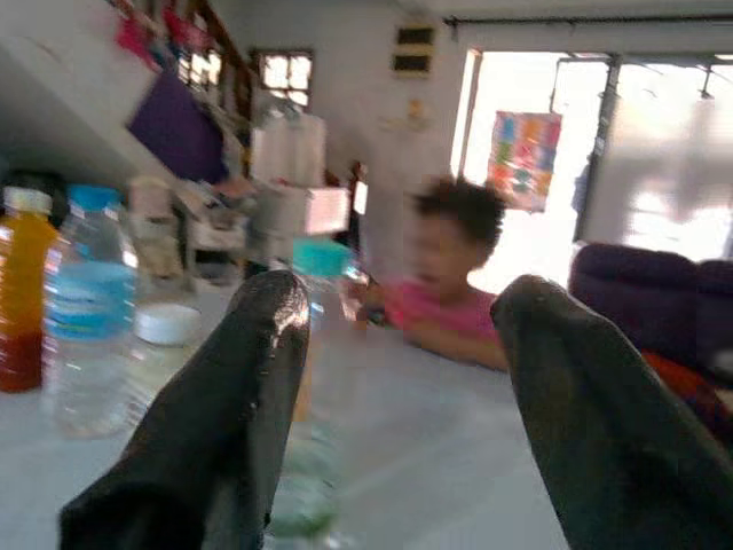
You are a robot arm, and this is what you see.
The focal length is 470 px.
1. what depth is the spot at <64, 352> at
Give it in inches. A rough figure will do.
about 14 inches
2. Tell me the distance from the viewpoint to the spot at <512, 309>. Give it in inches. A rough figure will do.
about 4 inches
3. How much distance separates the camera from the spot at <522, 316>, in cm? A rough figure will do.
about 9 centimetres
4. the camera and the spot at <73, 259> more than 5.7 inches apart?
yes
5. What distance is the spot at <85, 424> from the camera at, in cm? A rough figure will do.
about 38 centimetres
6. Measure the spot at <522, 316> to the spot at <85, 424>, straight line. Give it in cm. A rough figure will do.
about 41 centimetres
